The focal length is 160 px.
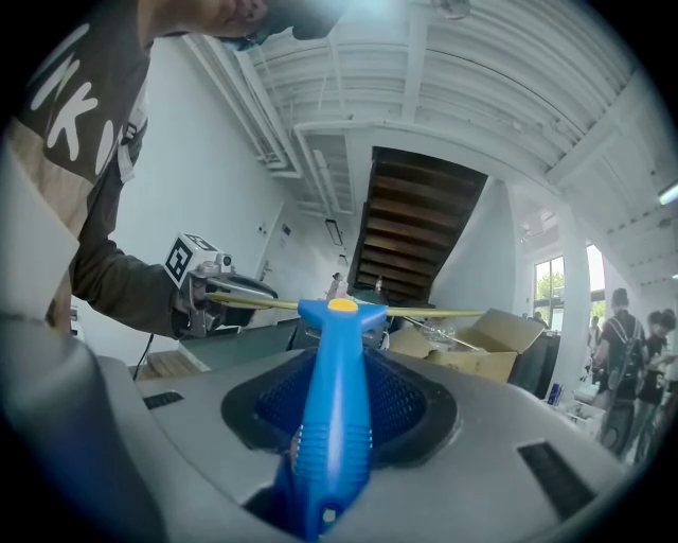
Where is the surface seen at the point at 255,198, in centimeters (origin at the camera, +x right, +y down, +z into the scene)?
(-108.3, -90.5, 180.3)

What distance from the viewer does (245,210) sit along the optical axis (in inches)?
66.91

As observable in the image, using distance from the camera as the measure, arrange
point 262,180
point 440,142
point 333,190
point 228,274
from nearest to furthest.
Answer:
point 228,274 → point 440,142 → point 262,180 → point 333,190

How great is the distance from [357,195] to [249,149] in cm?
152.9

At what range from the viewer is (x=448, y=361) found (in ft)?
2.205

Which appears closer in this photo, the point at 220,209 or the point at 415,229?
the point at 220,209

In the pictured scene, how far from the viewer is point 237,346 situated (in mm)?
1576

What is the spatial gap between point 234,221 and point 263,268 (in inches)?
34.09

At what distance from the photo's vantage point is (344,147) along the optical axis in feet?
5.324

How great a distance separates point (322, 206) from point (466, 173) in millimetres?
2162

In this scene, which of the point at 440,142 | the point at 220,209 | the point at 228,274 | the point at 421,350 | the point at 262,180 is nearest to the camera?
the point at 228,274

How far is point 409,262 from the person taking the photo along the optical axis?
2.379 metres

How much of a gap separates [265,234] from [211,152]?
1.267 m

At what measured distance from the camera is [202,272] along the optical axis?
0.196 meters

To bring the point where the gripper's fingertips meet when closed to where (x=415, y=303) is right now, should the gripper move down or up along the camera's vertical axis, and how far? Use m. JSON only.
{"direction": "down", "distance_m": 0.359}

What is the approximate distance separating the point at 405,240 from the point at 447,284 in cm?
89.4

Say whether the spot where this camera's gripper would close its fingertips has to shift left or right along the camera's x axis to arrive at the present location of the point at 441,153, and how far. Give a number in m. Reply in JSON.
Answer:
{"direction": "right", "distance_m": 0.926}

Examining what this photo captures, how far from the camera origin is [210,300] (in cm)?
22.3

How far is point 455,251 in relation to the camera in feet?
6.389

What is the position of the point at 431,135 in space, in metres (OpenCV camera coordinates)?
(0.765, -1.135, 1.002)

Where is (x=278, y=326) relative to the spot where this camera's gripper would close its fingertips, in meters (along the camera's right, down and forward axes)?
(-1.231, 1.058, 2.836)

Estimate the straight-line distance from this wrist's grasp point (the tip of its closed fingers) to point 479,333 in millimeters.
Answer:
1478

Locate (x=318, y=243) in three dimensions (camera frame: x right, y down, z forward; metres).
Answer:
(-0.564, -0.662, 3.946)

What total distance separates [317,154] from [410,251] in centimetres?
174.4

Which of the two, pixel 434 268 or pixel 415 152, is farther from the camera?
pixel 434 268

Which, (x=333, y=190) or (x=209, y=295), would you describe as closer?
(x=209, y=295)

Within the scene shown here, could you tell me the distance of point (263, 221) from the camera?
6.722 feet
